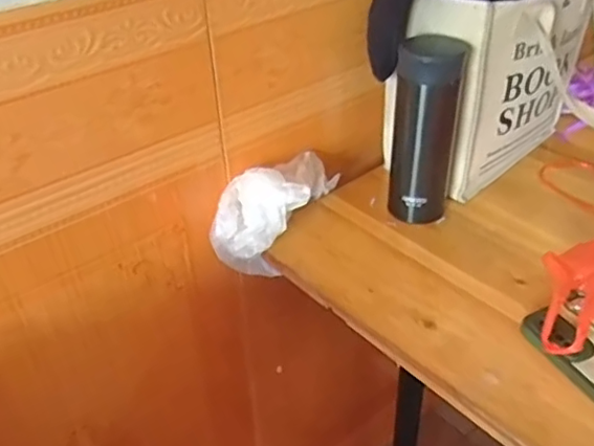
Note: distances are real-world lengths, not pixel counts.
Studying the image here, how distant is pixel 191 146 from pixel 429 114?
0.241m

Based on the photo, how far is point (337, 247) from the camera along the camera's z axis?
26.43 inches

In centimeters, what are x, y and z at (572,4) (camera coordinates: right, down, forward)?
(29.2, -23.2, 66.9)

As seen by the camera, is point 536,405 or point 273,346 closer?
point 536,405

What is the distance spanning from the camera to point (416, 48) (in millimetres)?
654

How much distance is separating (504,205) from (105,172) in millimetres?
437

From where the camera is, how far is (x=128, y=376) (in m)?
0.725

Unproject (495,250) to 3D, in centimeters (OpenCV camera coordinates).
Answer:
(20.9, 2.9, 66.4)

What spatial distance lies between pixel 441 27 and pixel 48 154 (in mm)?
399

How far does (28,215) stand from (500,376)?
427mm

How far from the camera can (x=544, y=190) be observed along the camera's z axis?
0.749 metres

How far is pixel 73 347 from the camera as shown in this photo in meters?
0.649

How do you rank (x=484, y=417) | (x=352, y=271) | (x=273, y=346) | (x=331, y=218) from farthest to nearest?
(x=273, y=346) → (x=331, y=218) → (x=352, y=271) → (x=484, y=417)

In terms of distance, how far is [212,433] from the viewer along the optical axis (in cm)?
88.9

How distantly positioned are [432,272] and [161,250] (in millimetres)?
281

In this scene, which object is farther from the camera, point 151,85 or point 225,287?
point 225,287

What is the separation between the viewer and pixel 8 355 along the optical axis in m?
0.601

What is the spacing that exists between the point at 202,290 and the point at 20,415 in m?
0.225

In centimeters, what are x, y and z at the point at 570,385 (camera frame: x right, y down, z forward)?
(22.3, 13.3, 51.1)

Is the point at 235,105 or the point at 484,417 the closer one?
the point at 484,417

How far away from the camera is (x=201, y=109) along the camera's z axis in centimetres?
62.4

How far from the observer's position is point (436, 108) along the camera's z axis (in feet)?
2.069

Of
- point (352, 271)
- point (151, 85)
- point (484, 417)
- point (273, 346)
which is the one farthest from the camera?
point (273, 346)
